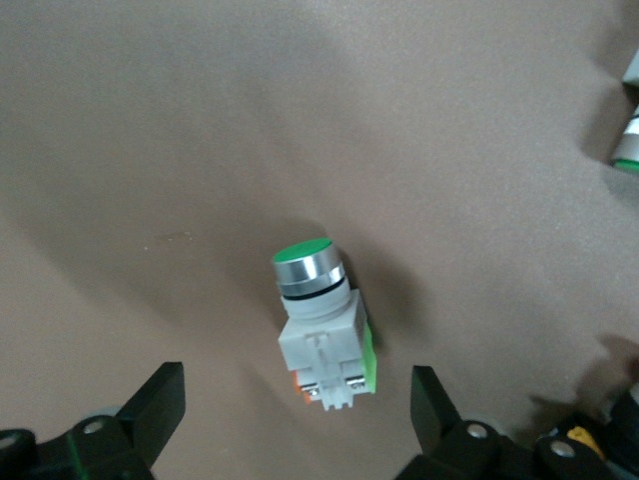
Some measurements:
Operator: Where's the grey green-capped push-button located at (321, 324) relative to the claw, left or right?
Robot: right
